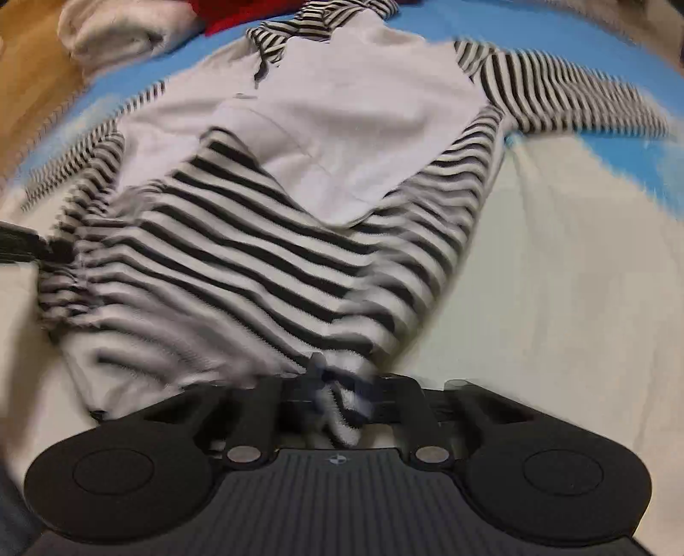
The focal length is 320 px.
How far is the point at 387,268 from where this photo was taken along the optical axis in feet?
0.538

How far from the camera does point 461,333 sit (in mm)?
162

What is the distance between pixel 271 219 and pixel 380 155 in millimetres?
98

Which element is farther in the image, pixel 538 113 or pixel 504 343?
pixel 538 113

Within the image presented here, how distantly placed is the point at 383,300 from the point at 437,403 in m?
0.073

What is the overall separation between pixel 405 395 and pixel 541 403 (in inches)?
4.10

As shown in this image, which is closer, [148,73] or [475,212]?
[475,212]

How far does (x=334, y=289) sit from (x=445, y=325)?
6.3 cm

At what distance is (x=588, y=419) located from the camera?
0.403 ft

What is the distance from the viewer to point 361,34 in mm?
338

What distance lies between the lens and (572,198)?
0.618ft

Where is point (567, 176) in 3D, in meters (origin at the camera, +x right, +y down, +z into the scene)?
(0.184, -0.090, 0.199)

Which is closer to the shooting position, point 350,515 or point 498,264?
point 350,515

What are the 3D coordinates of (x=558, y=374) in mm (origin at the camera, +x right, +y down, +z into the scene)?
(119, 47, 139)

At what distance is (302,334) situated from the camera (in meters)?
0.152

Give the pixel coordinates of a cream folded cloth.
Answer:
(115, 34)

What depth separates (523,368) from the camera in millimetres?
146

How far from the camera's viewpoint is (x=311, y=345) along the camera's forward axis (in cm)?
15.0
